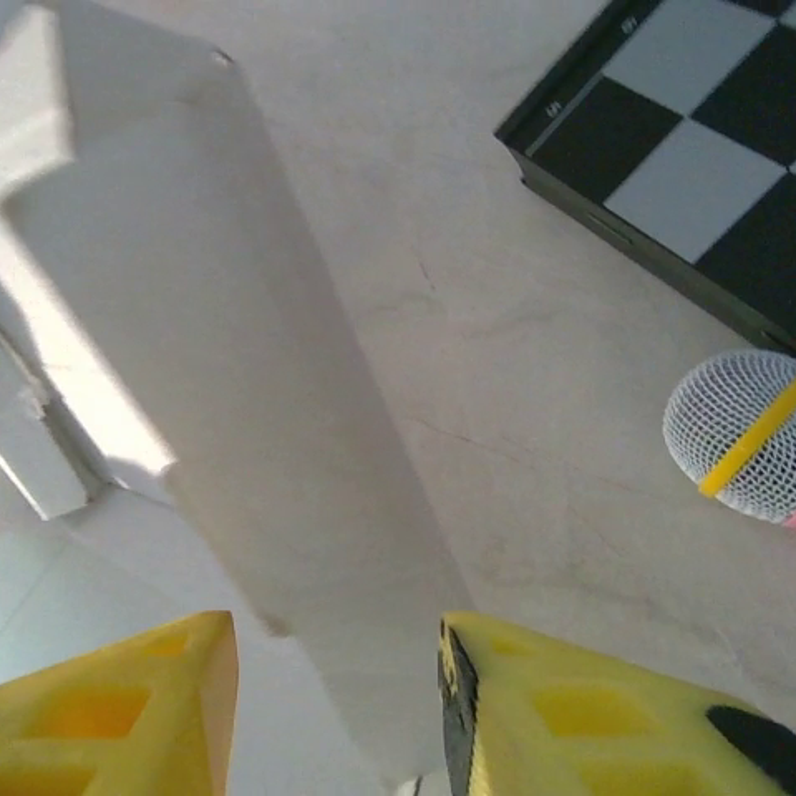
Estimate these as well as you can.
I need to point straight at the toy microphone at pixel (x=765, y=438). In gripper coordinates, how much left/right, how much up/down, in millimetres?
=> Right by 125 mm, then down by 20 mm.
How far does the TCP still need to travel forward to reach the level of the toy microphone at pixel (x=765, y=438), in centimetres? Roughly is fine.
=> Approximately 10 cm.
